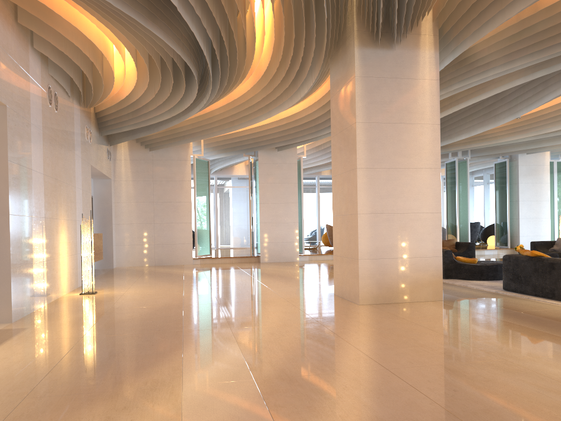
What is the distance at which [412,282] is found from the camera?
7279mm

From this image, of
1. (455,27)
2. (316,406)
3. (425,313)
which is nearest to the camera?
(316,406)

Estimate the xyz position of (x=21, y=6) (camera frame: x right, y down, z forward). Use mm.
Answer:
(-3159, -2477, 6656)

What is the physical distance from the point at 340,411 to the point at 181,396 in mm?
1046

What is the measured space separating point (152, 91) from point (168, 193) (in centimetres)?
599

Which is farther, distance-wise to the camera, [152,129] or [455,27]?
[152,129]

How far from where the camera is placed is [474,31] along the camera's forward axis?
706 centimetres

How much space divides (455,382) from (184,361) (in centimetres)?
211

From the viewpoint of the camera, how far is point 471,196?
1028 inches

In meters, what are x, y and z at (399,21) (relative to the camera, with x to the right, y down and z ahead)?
(1.65, -2.63, 7.38)

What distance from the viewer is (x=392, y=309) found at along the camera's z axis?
667cm

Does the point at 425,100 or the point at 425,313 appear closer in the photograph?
the point at 425,313

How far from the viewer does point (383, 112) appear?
729cm

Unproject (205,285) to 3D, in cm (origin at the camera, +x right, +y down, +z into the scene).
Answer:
(-145, 145, 1019)

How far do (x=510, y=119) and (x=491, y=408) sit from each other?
424 inches

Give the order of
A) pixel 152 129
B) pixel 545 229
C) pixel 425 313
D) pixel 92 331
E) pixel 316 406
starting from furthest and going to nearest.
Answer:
pixel 545 229
pixel 152 129
pixel 425 313
pixel 92 331
pixel 316 406

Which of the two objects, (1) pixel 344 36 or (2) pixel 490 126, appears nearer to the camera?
(1) pixel 344 36

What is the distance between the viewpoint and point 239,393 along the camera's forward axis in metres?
3.40

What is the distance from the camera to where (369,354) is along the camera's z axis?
171 inches

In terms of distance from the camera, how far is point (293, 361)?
13.7 feet

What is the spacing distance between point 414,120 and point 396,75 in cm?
66

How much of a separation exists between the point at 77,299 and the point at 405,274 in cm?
516

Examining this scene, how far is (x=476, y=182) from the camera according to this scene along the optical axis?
84.8 ft
